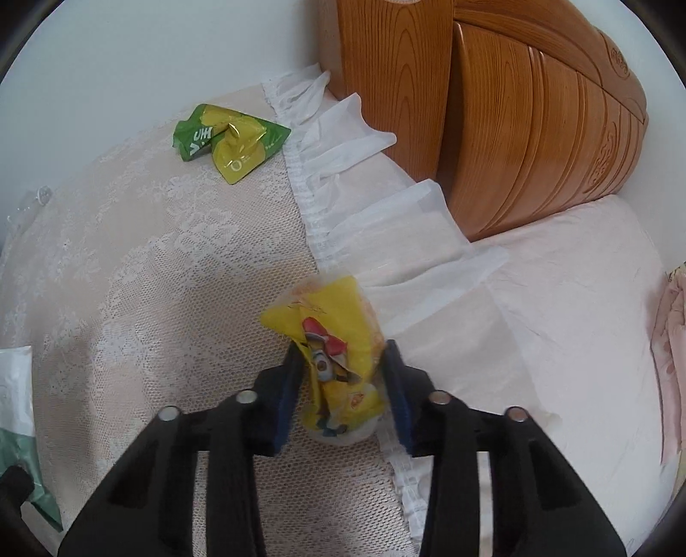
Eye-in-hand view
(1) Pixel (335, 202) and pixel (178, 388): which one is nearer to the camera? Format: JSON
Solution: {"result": "pixel (178, 388)"}
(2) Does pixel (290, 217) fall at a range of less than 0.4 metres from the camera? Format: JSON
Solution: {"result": true}
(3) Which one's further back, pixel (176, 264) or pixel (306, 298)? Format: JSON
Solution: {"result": "pixel (176, 264)"}
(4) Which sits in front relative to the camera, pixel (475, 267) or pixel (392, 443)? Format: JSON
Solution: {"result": "pixel (392, 443)"}
